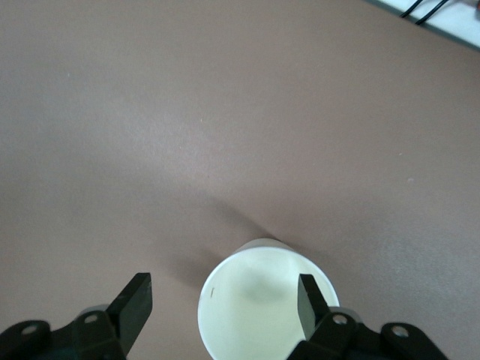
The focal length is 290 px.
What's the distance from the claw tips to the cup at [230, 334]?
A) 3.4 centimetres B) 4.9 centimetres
A)
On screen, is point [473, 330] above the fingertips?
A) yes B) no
B)
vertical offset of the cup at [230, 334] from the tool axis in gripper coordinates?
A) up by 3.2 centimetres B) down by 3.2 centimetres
B)
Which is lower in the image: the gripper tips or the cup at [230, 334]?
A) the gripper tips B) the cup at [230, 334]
B)
